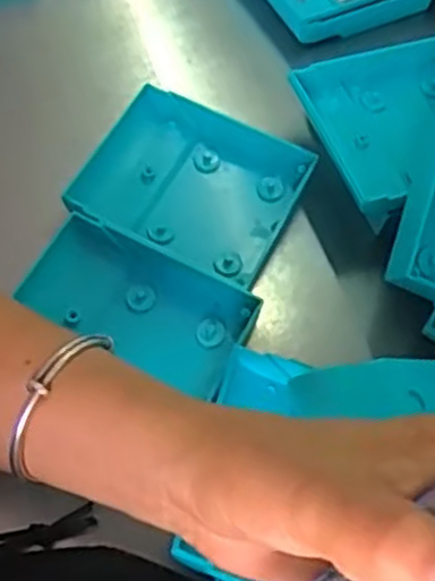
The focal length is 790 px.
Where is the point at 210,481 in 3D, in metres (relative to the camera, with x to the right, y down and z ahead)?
(-0.002, 0.057, 0.240)

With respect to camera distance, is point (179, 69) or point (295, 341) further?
point (179, 69)

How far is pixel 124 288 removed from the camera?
0.426 metres

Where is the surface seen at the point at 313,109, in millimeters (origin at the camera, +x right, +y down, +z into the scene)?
(57, -109, 472)

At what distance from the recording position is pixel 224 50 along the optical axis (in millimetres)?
507

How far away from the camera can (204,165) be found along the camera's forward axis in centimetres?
47.2

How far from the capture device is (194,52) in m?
0.513

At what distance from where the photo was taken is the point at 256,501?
0.745ft

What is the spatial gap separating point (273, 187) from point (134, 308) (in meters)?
0.112

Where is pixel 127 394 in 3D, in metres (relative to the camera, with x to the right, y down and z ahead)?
(-0.032, 0.036, 0.276)

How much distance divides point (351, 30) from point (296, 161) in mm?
136

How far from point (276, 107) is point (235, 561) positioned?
316mm

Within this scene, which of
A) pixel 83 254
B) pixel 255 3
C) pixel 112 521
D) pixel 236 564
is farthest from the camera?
pixel 255 3

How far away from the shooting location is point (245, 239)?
45.3 centimetres

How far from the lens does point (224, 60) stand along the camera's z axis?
506 mm

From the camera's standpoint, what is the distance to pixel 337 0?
20.11 inches

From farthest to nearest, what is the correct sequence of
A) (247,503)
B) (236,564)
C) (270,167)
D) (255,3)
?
(255,3) → (270,167) → (236,564) → (247,503)

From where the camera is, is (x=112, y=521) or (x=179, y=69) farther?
(x=179, y=69)

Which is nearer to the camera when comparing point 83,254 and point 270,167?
point 83,254

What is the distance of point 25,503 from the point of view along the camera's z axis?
40.2cm

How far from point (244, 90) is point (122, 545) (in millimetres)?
289

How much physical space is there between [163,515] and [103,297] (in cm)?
17.7

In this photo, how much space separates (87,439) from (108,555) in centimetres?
10.3
